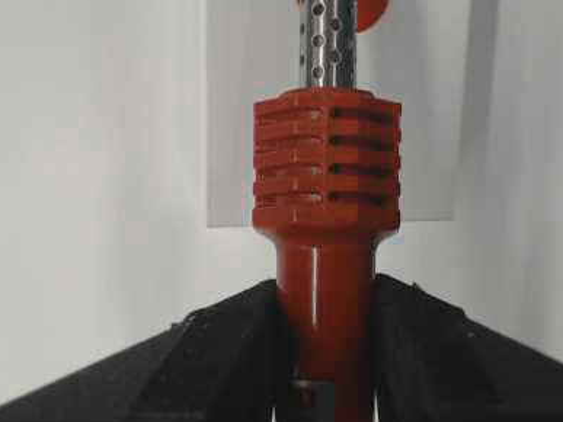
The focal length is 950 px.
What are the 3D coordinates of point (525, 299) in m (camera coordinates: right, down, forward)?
(0.062, 0.022, 0.238)

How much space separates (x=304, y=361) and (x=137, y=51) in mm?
89

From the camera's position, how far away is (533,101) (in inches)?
8.87

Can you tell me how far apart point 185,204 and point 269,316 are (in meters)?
0.077

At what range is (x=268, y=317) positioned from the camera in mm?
142

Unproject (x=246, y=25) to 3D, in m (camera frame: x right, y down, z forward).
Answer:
(-0.007, -0.039, 0.201)

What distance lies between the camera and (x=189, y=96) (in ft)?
0.691

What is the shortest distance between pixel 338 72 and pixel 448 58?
6.0cm

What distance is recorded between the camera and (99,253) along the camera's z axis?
8.53 inches

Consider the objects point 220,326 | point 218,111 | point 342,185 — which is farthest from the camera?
point 218,111

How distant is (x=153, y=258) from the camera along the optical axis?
0.718 feet

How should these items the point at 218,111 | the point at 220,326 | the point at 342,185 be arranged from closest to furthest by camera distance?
the point at 220,326 < the point at 342,185 < the point at 218,111

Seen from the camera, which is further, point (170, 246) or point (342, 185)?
point (170, 246)

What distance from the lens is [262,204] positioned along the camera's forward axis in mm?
155

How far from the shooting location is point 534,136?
8.96 inches

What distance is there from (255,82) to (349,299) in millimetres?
69

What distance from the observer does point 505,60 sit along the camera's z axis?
222 millimetres

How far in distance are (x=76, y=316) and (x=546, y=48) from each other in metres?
0.126

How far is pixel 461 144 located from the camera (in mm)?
225

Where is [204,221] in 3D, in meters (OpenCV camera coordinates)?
(-0.017, 0.002, 0.210)

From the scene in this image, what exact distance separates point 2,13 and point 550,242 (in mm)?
139

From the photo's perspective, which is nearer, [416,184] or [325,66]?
[325,66]

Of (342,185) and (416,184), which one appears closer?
(342,185)
